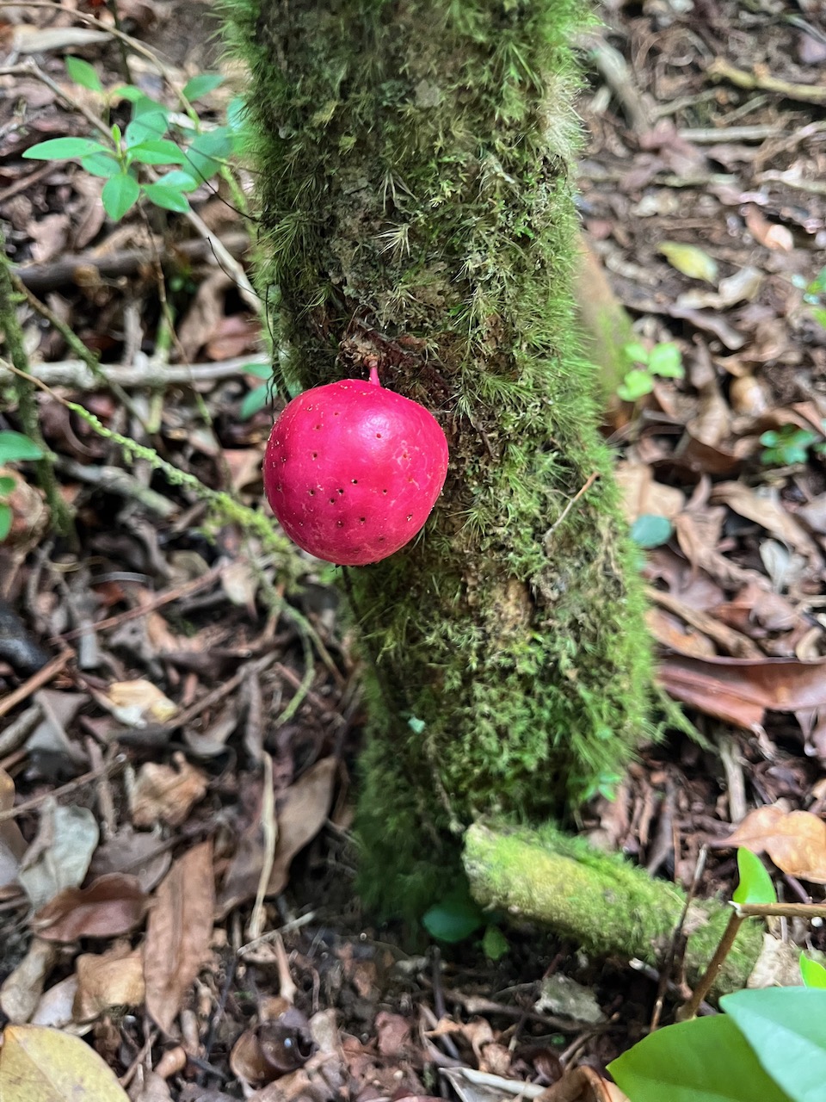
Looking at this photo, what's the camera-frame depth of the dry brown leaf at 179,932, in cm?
Estimated at 55.2 cm.
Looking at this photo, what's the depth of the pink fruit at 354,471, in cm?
Estimated at 35.3 cm.
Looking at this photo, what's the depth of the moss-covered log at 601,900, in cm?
Estimated at 47.6 cm.
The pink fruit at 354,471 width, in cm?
About 6.5 cm across.
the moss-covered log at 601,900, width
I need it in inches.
The moss-covered log at 601,900: about 1.9 in.
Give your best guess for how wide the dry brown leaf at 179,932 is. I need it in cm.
Close to 3.6 cm.
